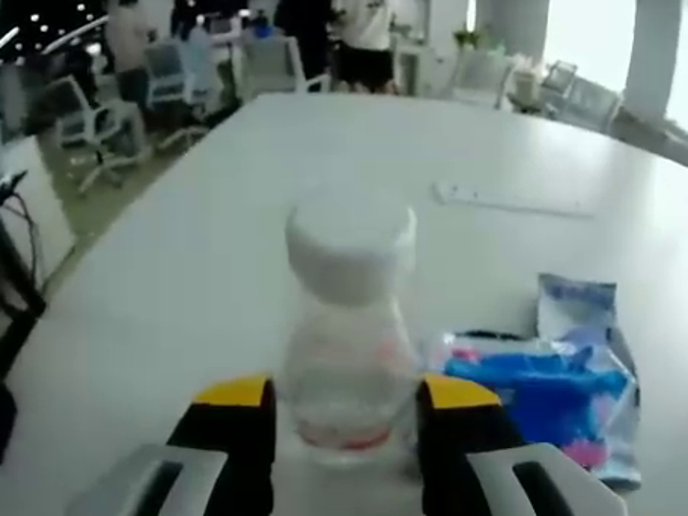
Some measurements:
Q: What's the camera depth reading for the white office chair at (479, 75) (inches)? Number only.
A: 68.3
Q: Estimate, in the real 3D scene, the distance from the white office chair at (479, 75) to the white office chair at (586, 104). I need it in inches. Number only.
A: 40.5
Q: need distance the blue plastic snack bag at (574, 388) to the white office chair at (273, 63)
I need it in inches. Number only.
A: 90.2
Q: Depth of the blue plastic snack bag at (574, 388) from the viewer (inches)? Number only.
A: 5.5
